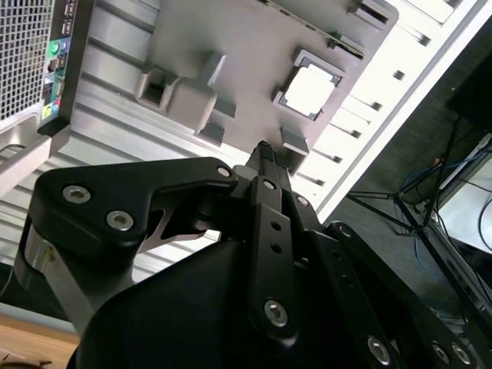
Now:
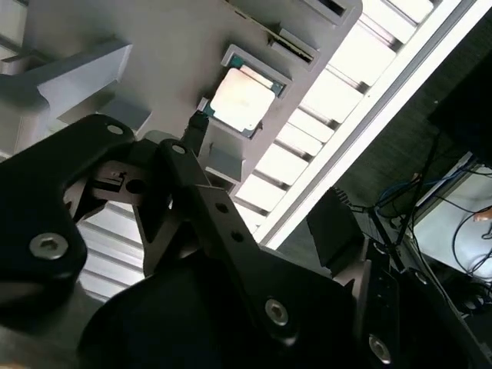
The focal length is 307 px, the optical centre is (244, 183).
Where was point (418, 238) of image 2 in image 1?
[445, 221]
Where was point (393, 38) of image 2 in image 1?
[422, 36]
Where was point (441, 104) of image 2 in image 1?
[458, 90]
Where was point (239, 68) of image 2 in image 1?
[307, 67]
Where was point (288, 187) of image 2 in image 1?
[340, 159]
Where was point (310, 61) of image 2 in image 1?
[362, 57]
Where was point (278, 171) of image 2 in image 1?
[331, 147]
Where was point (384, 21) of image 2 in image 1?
[415, 24]
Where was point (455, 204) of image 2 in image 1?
[479, 186]
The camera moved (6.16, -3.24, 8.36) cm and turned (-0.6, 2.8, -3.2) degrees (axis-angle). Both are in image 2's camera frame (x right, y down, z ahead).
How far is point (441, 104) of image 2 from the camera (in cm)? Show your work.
Same point in image 1: (458, 90)
Lens distortion: small
Without the rotation = (458, 90) rotated by (0.6, -2.8, 3.2) degrees = (442, 101)
Parallax in y = 101 − 104 = -3 px, too small to triangulate
Estimated depth ≈ 110.1 cm
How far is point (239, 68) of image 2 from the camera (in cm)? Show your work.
Same point in image 1: (307, 67)
Lens distortion: small
Without the rotation = (307, 67) rotated by (0.6, -2.8, 3.2) degrees = (298, 68)
Parallax in x = 298 − 239 = 59 px
Pixels from centre = 298 − 244 = 54 px
Depth = (focal length × move right − pixels from centre × move ahead) / parallax = (307 × 6.16 − 54 × 8.36) / 59 = (1891.12 − 451.44) / 59 = 1439.68 / 59 = 24.4 cm
